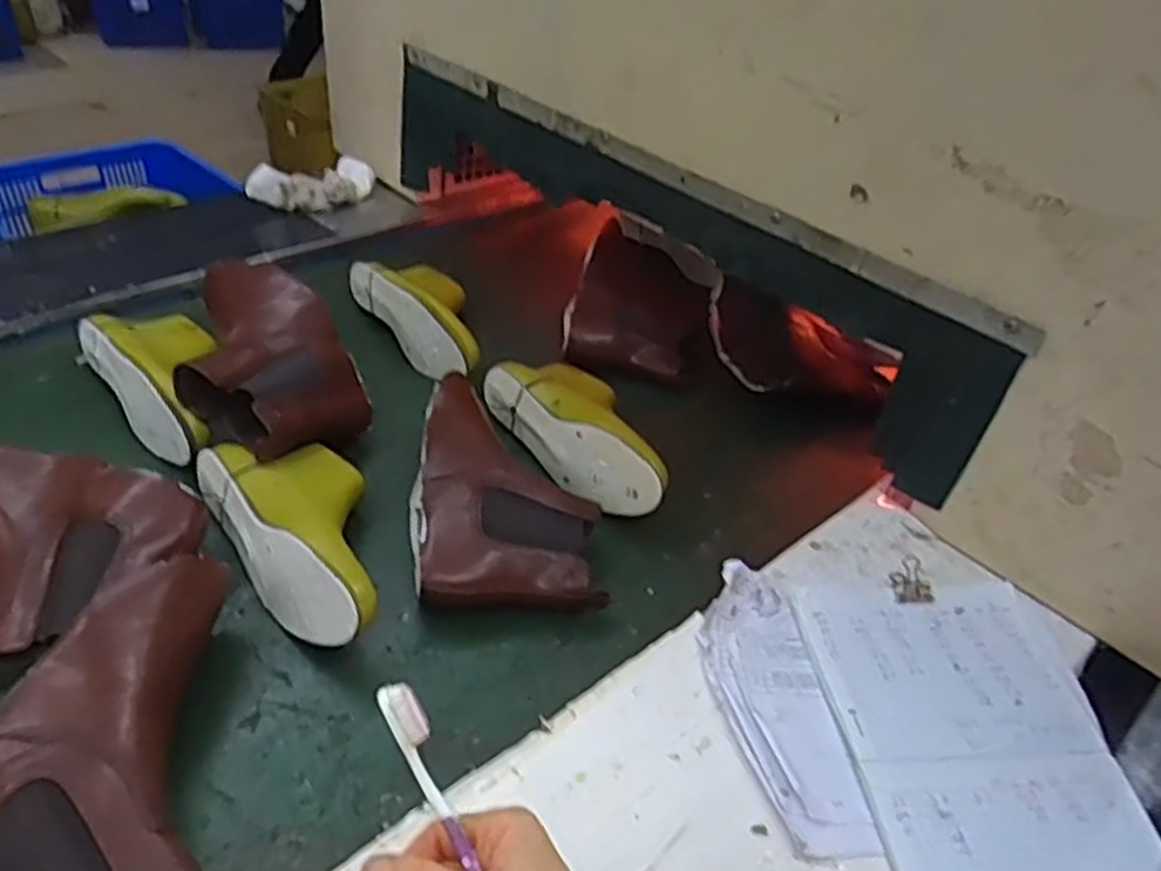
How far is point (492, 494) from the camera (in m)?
0.698
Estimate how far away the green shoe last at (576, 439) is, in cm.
84.7
